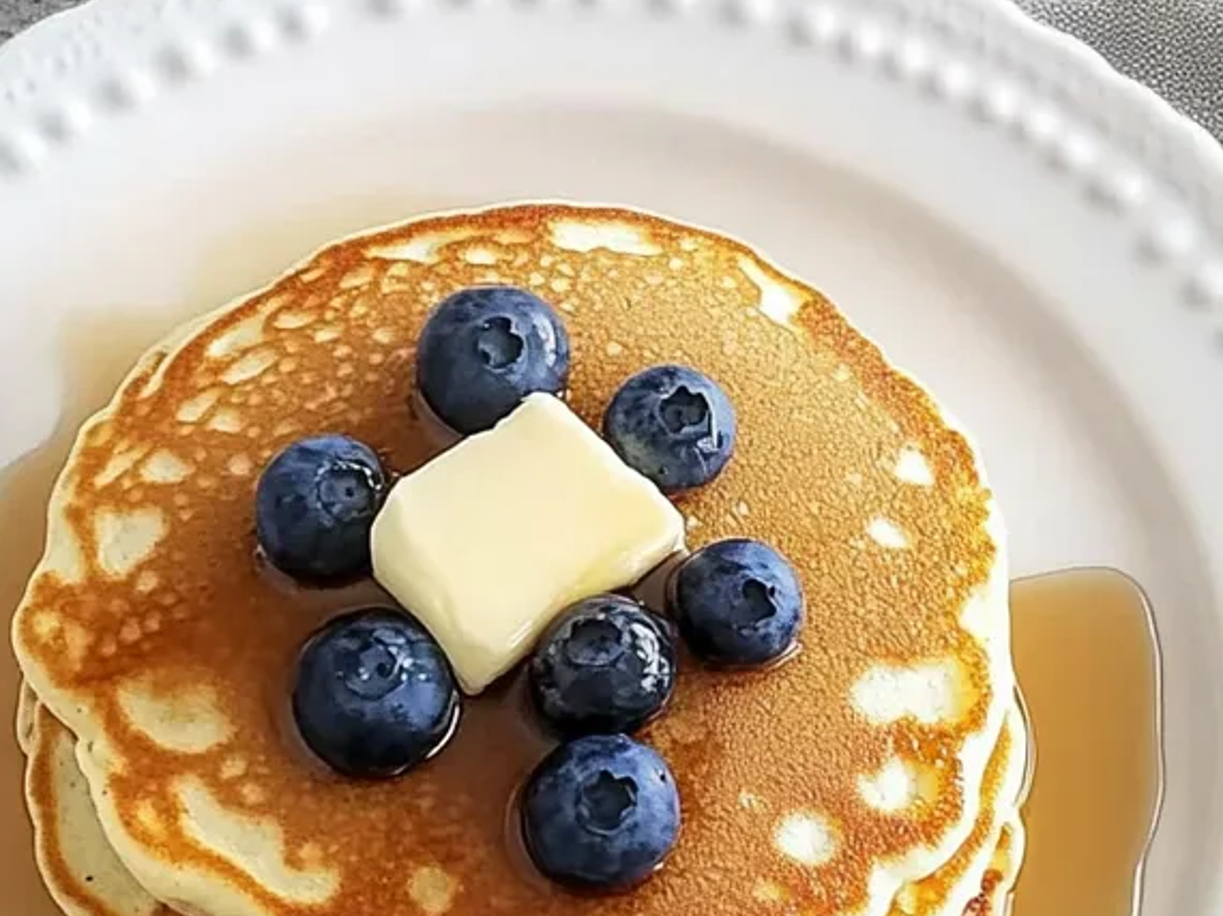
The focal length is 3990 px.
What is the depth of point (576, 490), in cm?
49.4
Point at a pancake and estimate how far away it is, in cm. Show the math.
Location: (436, 833)
Opposite edges: (24, 674), (1007, 659)
Size in pixels = sqrt((1007 - 24)**2 + (674 - 659)**2) = 983 px
True size ~ 12.6 cm
Distance = focal length * true size / size in pixels = 3990 * 12.6 / 983 = 51.1 cm
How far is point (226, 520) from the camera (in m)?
0.519
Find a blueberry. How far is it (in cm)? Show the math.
Location: (374, 693)
Opposite edges: (325, 625), (421, 760)
Size in pixels = sqrt((421 - 325)**2 + (760 - 625)**2) = 166 px
True size ~ 2.0 cm
Distance = focal length * true size / size in pixels = 3990 * 2.0 / 166 = 48.1 cm
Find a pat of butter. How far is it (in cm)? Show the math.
Location: (516, 535)
Opposite edges: (393, 599), (636, 473)
Size in pixels = sqrt((636 - 393)**2 + (599 - 473)**2) = 274 px
True size ~ 3.4 cm
Distance = focal length * true size / size in pixels = 3990 * 3.4 / 274 = 49.5 cm
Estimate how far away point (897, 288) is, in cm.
57.5
